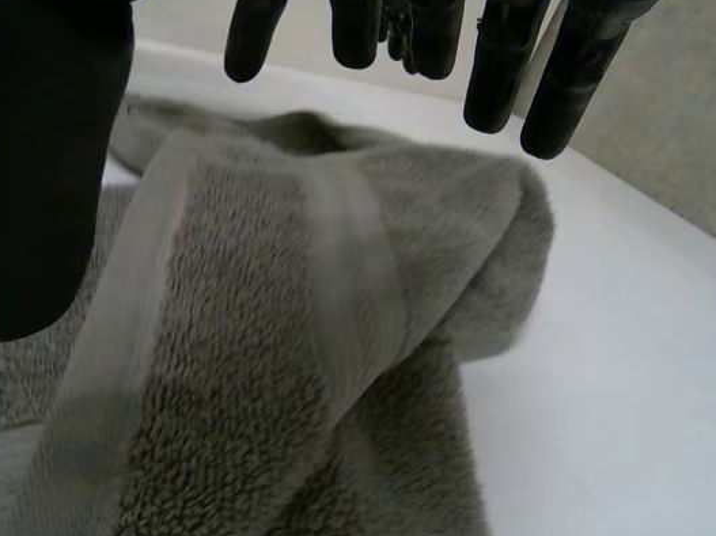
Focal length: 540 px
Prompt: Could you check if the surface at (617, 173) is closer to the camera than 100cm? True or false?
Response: true

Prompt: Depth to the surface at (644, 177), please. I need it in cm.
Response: Its depth is about 74.9cm.

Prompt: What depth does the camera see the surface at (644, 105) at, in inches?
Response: Maybe 29.4in.

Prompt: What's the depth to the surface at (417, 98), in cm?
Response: About 77.8cm.

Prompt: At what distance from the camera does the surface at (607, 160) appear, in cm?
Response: Depth: 78.9cm.

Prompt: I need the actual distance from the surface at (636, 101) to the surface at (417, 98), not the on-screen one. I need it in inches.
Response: It's about 11.9in.

